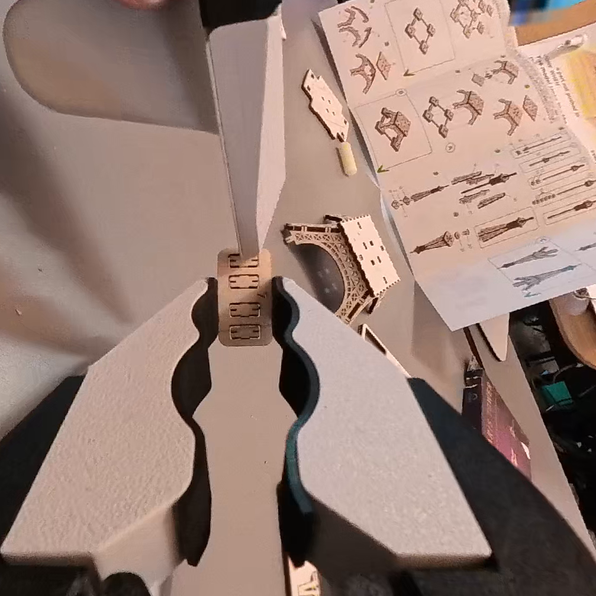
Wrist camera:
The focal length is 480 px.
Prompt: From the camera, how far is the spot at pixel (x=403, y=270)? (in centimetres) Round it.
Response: 42 centimetres

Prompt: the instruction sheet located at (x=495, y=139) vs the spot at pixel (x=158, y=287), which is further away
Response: the instruction sheet located at (x=495, y=139)

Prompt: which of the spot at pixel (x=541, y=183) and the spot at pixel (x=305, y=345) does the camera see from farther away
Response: the spot at pixel (x=541, y=183)

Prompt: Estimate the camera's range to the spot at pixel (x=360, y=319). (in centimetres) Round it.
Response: 32 centimetres

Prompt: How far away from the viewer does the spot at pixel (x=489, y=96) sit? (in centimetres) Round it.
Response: 45 centimetres

